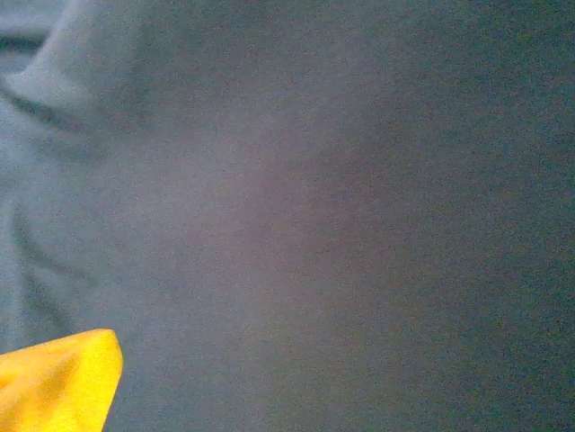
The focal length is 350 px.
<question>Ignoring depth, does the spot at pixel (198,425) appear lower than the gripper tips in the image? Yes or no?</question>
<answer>Yes.</answer>
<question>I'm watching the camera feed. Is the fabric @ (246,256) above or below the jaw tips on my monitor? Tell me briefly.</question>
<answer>The fabric @ (246,256) appears above the jaw tips in the image.</answer>
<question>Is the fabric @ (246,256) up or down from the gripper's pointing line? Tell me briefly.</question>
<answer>You'd move down.</answer>
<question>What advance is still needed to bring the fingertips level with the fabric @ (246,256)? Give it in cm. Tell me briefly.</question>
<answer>Around 9 centimeters forward.</answer>
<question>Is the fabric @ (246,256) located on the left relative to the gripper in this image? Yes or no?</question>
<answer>yes</answer>
